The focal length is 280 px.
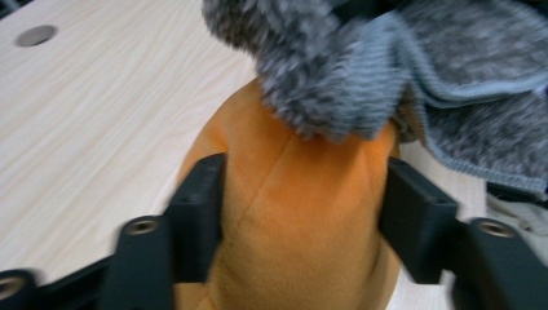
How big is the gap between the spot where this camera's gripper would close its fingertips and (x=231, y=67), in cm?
21.7

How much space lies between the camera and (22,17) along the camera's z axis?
0.389m

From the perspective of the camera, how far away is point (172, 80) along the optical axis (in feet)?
0.957

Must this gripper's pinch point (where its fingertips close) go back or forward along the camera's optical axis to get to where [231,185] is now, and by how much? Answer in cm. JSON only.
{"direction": "back", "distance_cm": 2.2}

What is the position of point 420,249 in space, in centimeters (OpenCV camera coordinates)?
(3.8, 2.5, 7.2)

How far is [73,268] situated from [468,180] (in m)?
0.289

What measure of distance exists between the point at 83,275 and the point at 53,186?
219mm

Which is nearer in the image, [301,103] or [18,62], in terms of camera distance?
[301,103]

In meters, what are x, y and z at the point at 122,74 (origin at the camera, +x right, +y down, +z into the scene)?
(-0.164, -0.088, 0.303)

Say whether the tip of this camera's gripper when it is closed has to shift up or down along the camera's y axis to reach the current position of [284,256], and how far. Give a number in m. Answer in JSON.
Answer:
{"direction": "down", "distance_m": 0.023}

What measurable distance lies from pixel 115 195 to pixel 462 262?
227mm

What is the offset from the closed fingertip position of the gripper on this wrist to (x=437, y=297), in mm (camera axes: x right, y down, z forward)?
(88, 79, 53)

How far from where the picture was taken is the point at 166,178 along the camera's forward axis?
22.4cm

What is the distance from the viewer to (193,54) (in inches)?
12.43

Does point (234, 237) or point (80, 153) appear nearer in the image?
point (234, 237)

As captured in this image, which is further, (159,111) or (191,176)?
(159,111)

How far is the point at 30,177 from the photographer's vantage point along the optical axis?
0.234 meters

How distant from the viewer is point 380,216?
0.302 feet

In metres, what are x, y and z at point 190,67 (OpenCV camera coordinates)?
(-0.089, -0.094, 0.303)

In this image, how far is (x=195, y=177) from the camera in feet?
0.266

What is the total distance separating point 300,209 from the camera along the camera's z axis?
0.274ft

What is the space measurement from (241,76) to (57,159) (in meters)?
0.183

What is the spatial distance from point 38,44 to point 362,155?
43.7 centimetres

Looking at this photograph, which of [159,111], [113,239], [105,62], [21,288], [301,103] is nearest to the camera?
[21,288]

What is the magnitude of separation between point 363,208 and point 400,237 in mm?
13

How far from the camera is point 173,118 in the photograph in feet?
0.858

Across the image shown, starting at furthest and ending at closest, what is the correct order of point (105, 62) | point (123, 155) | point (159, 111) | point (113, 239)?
1. point (105, 62)
2. point (159, 111)
3. point (123, 155)
4. point (113, 239)
